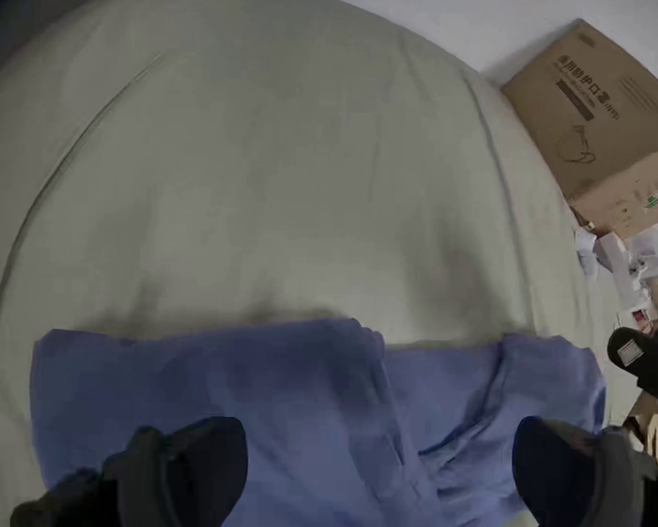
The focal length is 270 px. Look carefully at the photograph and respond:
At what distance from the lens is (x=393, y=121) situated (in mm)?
276

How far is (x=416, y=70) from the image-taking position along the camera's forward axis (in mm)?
394

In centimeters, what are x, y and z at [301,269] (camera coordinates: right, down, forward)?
(-1.6, 0.3, 16.4)

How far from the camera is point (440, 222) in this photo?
0.236 metres

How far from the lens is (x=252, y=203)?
169mm

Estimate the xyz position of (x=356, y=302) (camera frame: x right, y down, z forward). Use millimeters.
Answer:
(17, 25, 170)

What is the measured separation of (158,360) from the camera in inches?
4.45

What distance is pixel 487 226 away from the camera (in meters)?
0.272

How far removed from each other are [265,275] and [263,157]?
0.089 m

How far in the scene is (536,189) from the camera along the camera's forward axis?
0.428m

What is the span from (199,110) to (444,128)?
301 mm

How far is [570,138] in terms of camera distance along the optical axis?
0.533 meters

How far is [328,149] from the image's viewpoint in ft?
0.707

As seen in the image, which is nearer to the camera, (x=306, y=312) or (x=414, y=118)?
(x=306, y=312)

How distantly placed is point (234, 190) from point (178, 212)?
3.8 centimetres

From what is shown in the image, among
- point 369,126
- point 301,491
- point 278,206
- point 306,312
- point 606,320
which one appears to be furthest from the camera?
point 606,320

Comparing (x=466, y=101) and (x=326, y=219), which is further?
(x=466, y=101)

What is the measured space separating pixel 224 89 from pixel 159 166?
0.325ft

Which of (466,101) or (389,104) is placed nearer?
(389,104)

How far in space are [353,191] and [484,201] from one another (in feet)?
0.632

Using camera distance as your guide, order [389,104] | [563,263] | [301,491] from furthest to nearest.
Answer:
[563,263] > [389,104] > [301,491]

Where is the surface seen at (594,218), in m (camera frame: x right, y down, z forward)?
(0.821, -0.181, 0.573)

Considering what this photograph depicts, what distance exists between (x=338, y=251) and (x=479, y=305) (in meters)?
0.141
